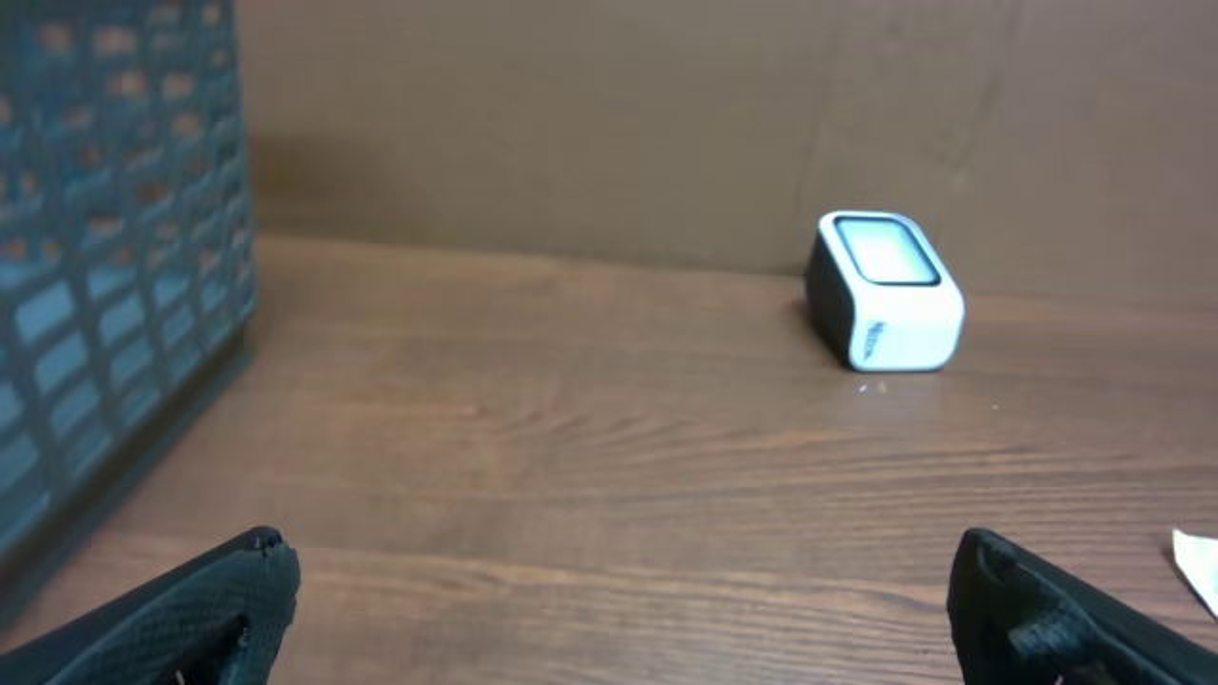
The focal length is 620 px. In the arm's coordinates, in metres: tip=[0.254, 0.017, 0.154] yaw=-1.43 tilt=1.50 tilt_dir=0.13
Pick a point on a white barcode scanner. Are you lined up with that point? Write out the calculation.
White barcode scanner: pixel (885, 301)
Going straight down, the gripper lands: below the image
Gap right in the image ~ 0.213 m
Gap up in the image ~ 0.344 m
Image right, in the arm's axes = (cos(yaw), sin(yaw)) = (cos(-1.43), sin(-1.43)) = (0.140, -0.990)
Image up, in the arm's axes = (-sin(yaw), cos(yaw)) = (0.990, 0.140)
Move = gap right * image right + gap up * image up = 0.213 * (0.140, -0.990) + 0.344 * (0.990, 0.140) = (0.370, -0.163) m
Goal = tip + move = (0.254, 0.017) + (0.370, -0.163) = (0.624, -0.146) m
Length of the move = sqrt(0.370**2 + (-0.163)**2) = 0.404 m
Lined up (within 0.02 m)? 0.404 >= 0.02, so no
